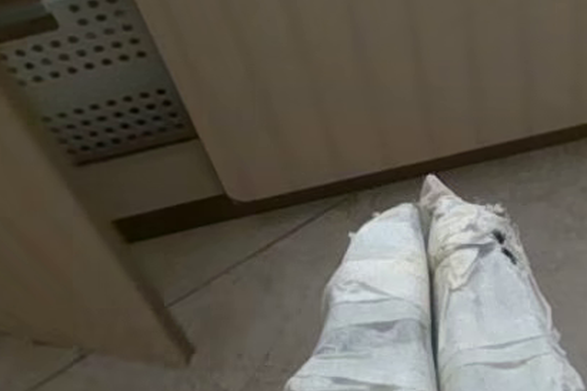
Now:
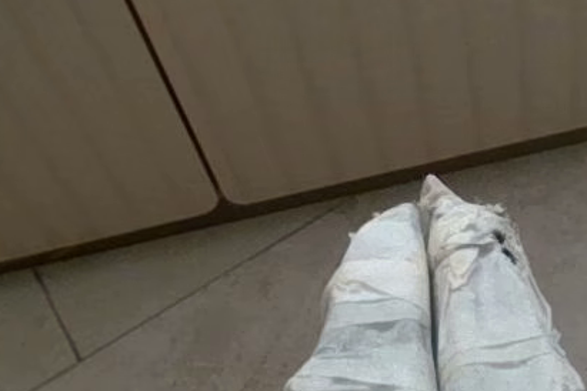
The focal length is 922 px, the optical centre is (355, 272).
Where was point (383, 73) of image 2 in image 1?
[385, 69]
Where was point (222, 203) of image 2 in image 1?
[224, 199]
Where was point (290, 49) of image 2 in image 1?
[291, 45]
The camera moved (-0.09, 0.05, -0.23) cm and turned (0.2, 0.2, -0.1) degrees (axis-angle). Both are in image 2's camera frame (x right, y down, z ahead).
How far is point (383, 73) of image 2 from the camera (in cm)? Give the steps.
In image 1: (385, 69)
Lens distortion: small
Corrected for the turn = (385, 69) rotated by (-0.2, -0.2, 0.1) degrees = (382, 72)
Parallax in x = 382 - 383 = -1 px, too small to triangulate
Depth by eye: about 78.1 cm
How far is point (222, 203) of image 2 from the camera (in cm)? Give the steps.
In image 1: (224, 199)
Lens distortion: small
Corrected for the turn = (224, 199) rotated by (-0.2, -0.2, 0.1) degrees = (221, 202)
Parallax in x = 221 - 222 = -1 px, too small to triangulate
Depth by eye: about 91.2 cm
